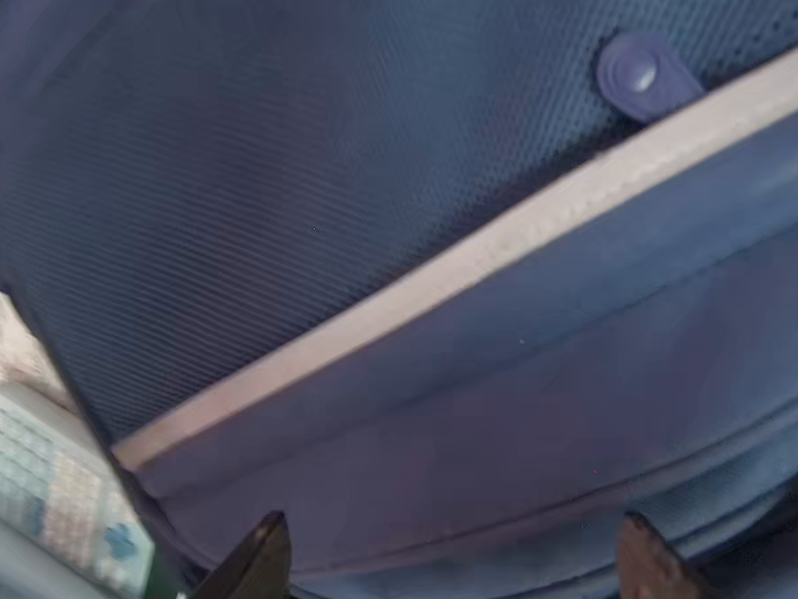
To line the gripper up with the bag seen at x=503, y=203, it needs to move 12 mm right.
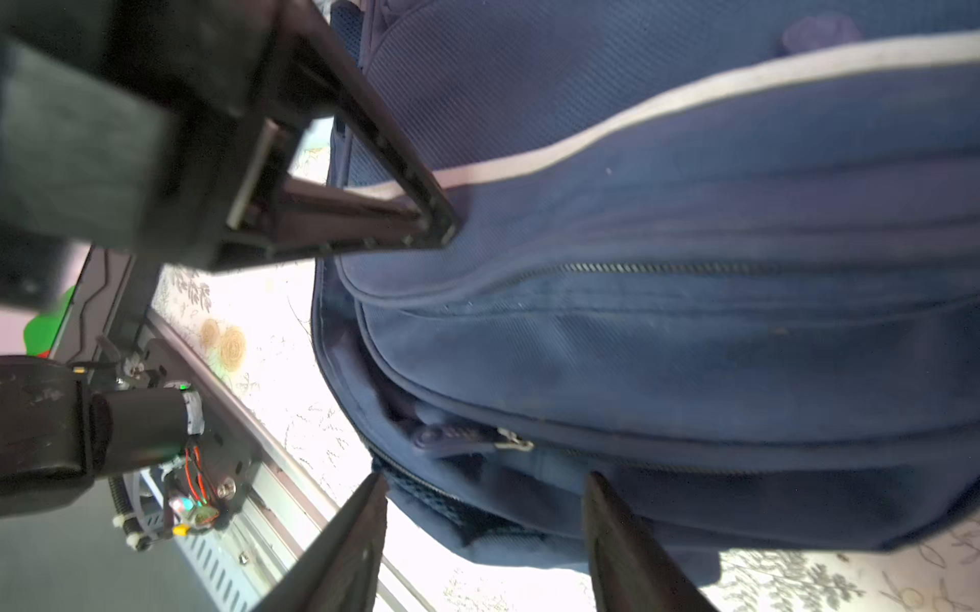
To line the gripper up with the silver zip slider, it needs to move 13 mm right.
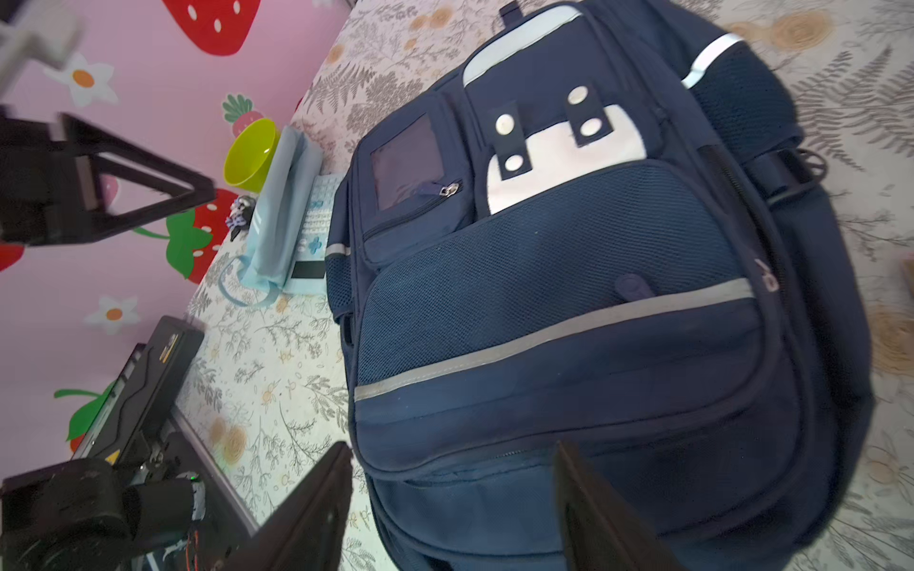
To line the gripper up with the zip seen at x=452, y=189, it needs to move 4 mm right.
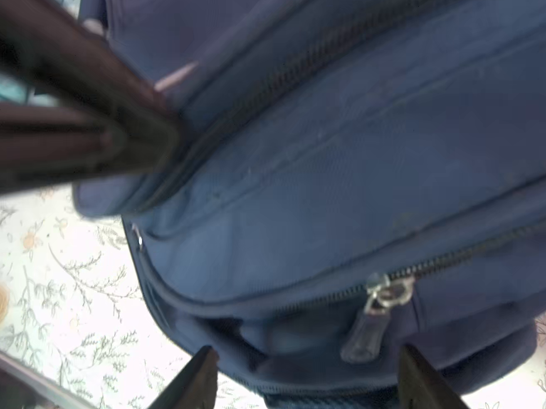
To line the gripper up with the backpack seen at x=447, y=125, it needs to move 34 mm right.
